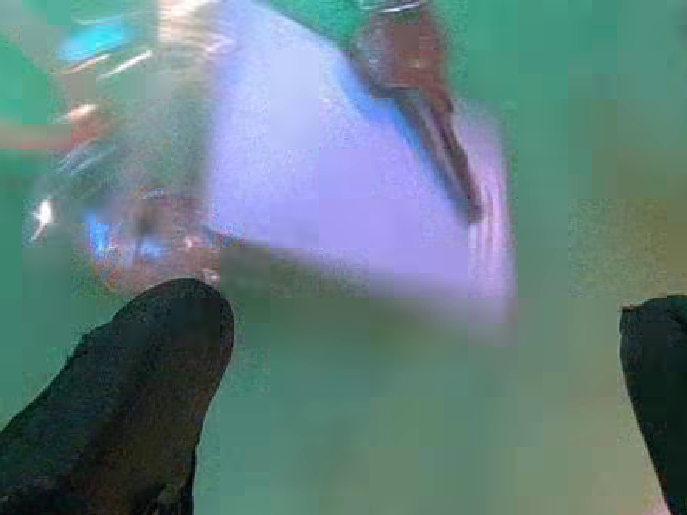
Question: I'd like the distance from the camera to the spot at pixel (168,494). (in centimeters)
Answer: 7.6 cm

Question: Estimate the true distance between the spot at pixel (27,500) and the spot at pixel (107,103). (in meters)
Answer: 0.079 m

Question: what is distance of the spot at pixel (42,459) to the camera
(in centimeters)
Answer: 6.2 cm

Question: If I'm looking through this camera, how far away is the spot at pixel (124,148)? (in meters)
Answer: 0.120 m

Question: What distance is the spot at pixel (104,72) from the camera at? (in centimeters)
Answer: 11.6 cm

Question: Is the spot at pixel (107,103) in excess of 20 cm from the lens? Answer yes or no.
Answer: no

